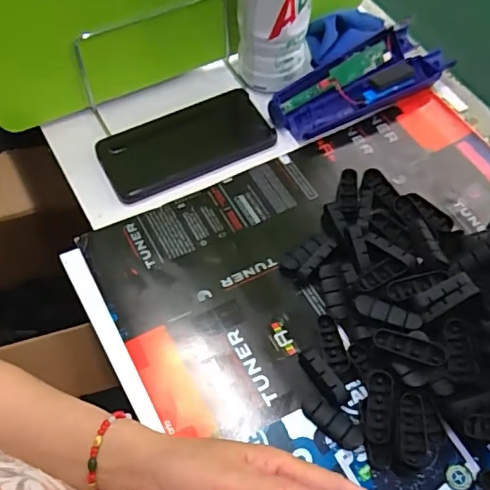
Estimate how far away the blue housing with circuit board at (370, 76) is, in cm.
50.0
